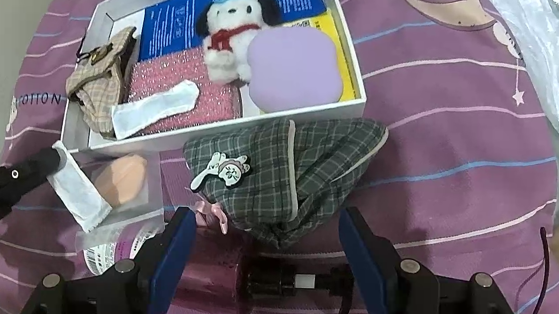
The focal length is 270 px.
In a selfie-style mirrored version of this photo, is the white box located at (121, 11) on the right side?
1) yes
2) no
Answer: 1) yes
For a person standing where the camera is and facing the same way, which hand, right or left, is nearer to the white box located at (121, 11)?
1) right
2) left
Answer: 2) left
